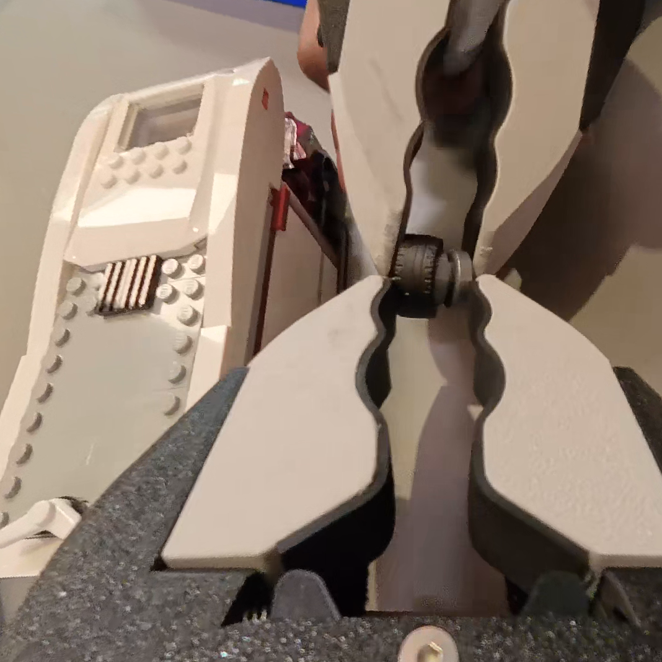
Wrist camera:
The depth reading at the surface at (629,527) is 2.3 inches.
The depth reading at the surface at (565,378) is 3.3 inches.
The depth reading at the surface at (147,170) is 6.5 inches.
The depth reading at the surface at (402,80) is 5.2 inches.
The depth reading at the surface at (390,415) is 7.3 inches.
